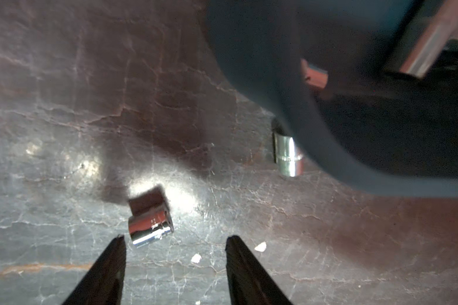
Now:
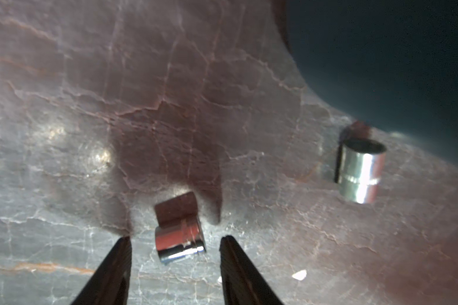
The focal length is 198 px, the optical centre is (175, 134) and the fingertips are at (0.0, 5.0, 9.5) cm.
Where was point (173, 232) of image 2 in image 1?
[144, 221]
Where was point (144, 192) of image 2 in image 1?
[116, 187]
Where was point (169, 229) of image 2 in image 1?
[141, 218]
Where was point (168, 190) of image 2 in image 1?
[137, 183]
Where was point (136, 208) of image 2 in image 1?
[111, 203]
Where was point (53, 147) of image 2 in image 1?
[32, 156]
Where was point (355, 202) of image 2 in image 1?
[292, 177]
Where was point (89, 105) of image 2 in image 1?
[61, 117]
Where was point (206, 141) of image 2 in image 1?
[164, 138]
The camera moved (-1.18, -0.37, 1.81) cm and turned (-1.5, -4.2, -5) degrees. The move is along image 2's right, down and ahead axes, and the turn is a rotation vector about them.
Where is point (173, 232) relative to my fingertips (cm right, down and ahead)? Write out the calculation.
In image 1: (144, 221)
Lens distortion: small
With the camera's turn undone = (144, 221) rotated by (1.5, 4.2, 5) degrees = (152, 212)
Disparity in x = 152 - 173 = -21 px
Pixels from centre = 152 - 175 = -23 px
Depth = (focal length * move right - pixels from centre * move ahead) / disparity = (198 * (-1.18) - (-23) * 1.81) / (-21) = (-233.64 - (-41.63)) / (-21) = -192.01 / (-21) = 9.1 cm
Right of the camera ≈ -0.1 cm
Down from the camera ≈ 4.3 cm
From the fingertips = (right, down, depth) - fingertips = (-0.1, 4.3, 9.1) - (0.0, 5.0, 9.5) = (-0.1, -0.7, -0.4) cm
Is that point where the fingertips would close? yes
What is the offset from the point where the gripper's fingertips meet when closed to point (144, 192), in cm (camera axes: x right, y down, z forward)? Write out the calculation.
In image 1: (116, 187)
Lens distortion: small
With the camera's turn undone = (116, 187) rotated by (1.5, 4.2, 5) degrees = (128, 176)
Disparity in x = 128 - 144 = -16 px
Pixels from centre = 128 - 175 = -47 px
Depth = (focal length * move right - pixels from centre * move ahead) / disparity = (198 * (-1.18) - (-47) * 1.81) / (-16) = (-233.64 - (-85.07)) / (-16) = -148.57 / (-16) = 9.3 cm
Right of the camera = (x - centre x) * depth / focal length = (144 - 175) * 9.3 / 198 = -1.5 cm
Down from the camera = (y - centre y) * depth / focal length = (192 - 134) * 9.3 / 198 = 2.7 cm
From the fingertips = (right, down, depth) - fingertips = (-1.5, 2.7, 9.3) - (0.0, 5.0, 9.5) = (-1.5, -2.3, -0.2) cm
Is that point where the fingertips would close? no
